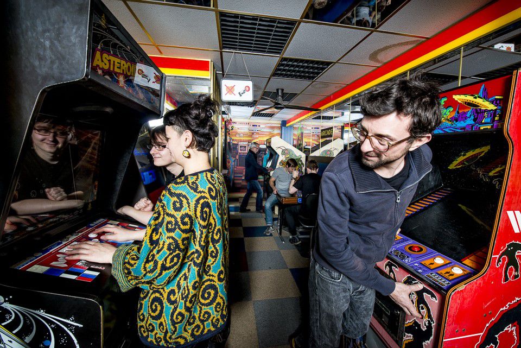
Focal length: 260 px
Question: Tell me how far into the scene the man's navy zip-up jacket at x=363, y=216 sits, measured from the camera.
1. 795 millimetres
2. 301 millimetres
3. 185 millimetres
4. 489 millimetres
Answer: 1

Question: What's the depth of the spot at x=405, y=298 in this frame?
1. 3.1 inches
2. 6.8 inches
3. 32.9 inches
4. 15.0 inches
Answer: 3

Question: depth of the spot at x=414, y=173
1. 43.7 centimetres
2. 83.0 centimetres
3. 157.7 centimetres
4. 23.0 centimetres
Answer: 2

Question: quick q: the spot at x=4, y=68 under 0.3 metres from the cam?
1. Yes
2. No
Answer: 2

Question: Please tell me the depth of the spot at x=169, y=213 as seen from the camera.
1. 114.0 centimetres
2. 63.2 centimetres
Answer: 2

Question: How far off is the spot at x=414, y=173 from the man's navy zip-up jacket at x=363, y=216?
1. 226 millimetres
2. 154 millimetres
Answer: 1

